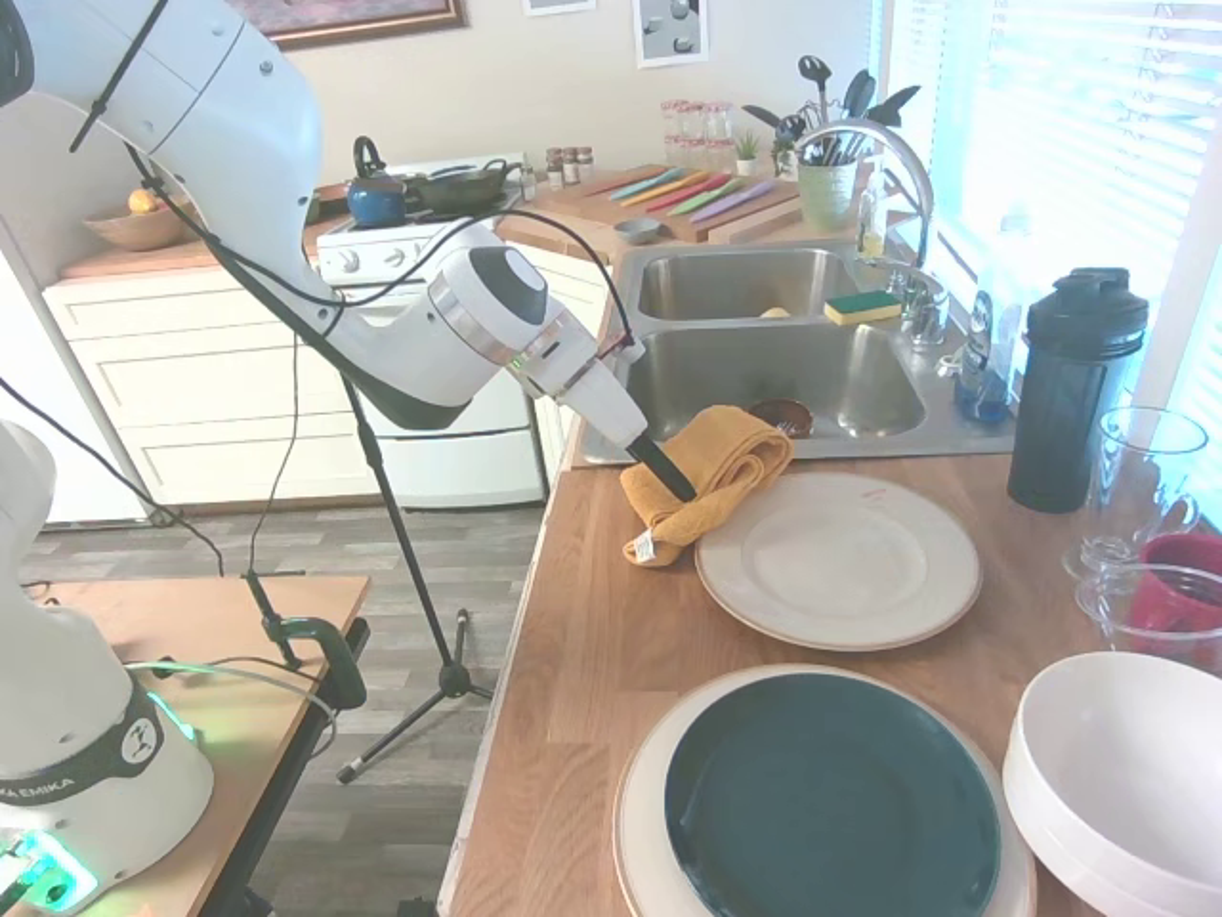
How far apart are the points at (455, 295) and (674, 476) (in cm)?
28.1
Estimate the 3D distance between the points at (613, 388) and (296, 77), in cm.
33.8
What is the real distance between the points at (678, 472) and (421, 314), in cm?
29.2
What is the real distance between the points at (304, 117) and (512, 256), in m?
0.20
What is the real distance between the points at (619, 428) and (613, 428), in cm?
0.5
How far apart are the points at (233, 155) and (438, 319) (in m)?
0.19
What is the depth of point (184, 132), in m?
0.45
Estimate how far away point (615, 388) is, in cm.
67.9
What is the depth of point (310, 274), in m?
0.58
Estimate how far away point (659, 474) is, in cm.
74.6
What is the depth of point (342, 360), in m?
0.61
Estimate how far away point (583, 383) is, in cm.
68.1
